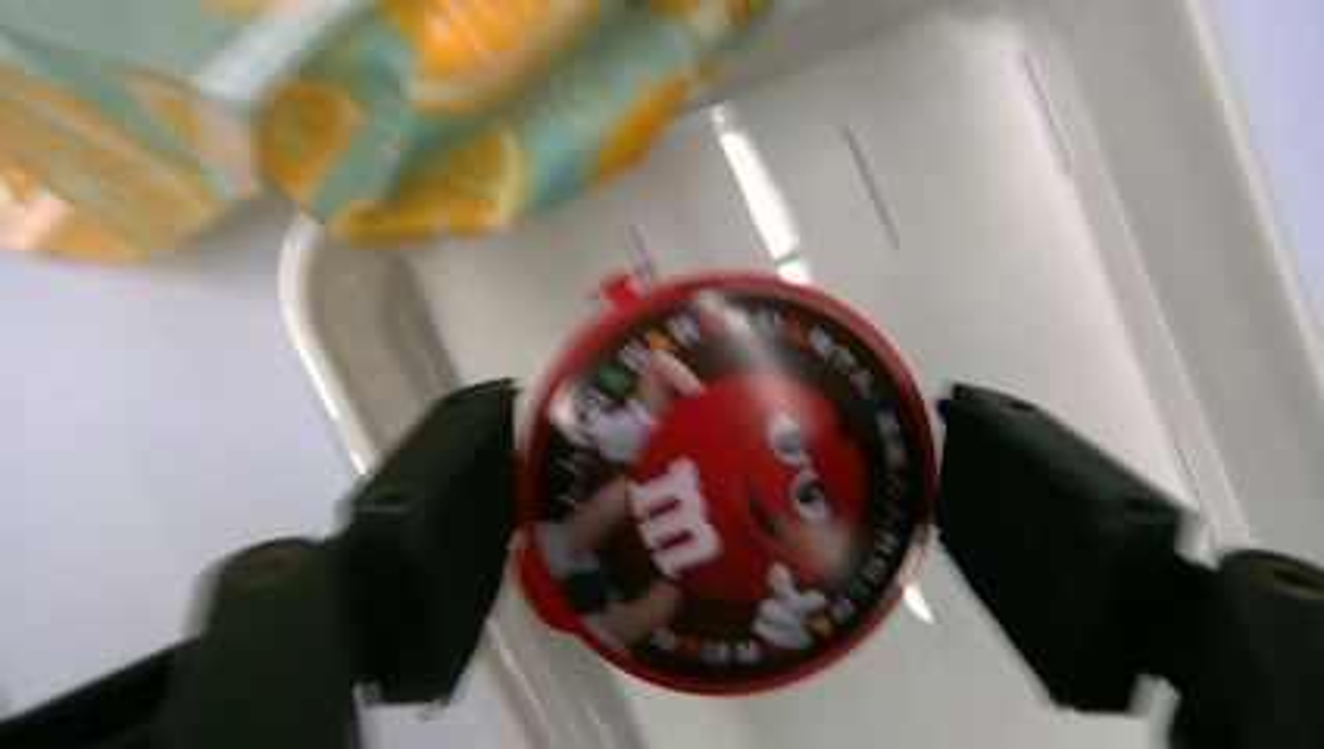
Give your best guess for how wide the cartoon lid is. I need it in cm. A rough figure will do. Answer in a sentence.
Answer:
The cartoon lid has a width of 5 centimeters.
